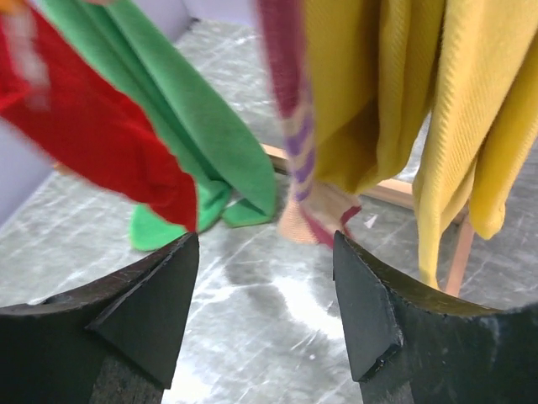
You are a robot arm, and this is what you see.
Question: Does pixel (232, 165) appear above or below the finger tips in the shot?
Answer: Pixel (232, 165) appears above the finger tips in the shot.

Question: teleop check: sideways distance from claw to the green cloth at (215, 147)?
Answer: Close to 0.07m to the left.

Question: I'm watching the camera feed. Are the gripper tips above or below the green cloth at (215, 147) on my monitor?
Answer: In the image, the gripper tips are below the green cloth at (215, 147).

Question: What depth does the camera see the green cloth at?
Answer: I'd estimate 0.38m.

